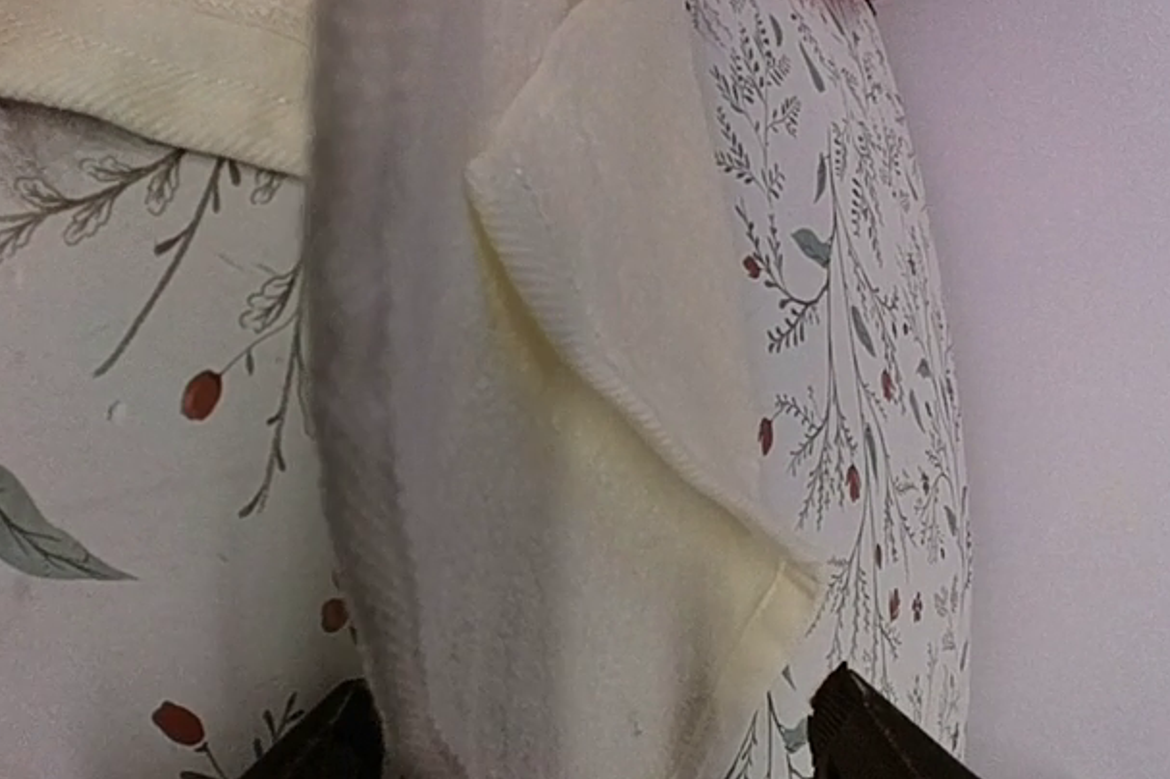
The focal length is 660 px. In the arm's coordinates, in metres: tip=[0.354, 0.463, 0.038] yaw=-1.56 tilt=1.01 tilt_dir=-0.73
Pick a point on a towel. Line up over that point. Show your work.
Towel: pixel (583, 598)
Spot straight below the gripper: (483, 684)
Gap right in the image ≈ 0.027 m
Gap up in the image ≈ 0.015 m
Image right, in the arm's axes = (cos(yaw), sin(yaw)) = (cos(-1.56), sin(-1.56)) = (0.011, -1.000)
Image up, in the arm's axes = (-sin(yaw), cos(yaw)) = (1.000, 0.011)
Move = gap right · image right + gap up · image up = 0.027 · (0.011, -1.000) + 0.015 · (1.000, 0.011) = (0.015, -0.027) m
Goal = tip + move = (0.354, 0.463) + (0.015, -0.027) = (0.369, 0.436) m
Distance to move = √(0.015² + (-0.027)²) = 0.031 m
Lined up to begin with (within 0.02 m)? 0.031 ≥ 0.02, so no
